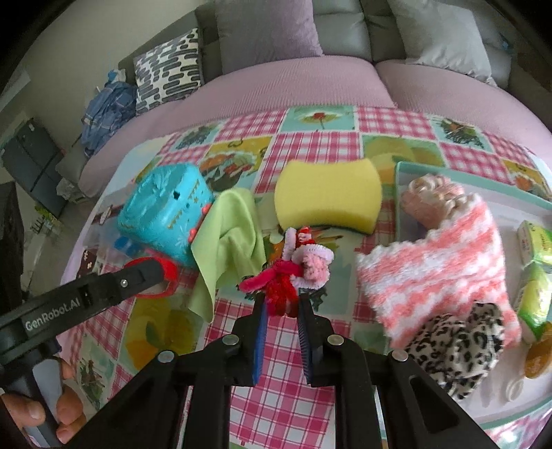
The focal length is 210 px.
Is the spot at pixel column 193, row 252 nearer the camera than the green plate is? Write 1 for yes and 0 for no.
I can't find the green plate in this picture.

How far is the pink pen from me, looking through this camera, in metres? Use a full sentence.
I don't see a pink pen.

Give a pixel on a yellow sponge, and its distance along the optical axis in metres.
column 328, row 196, 0.176 metres

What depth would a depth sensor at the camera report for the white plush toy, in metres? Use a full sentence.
I can't spot any white plush toy.

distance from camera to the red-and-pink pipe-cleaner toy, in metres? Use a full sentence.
Measured from the camera, the red-and-pink pipe-cleaner toy is 0.117 metres away.

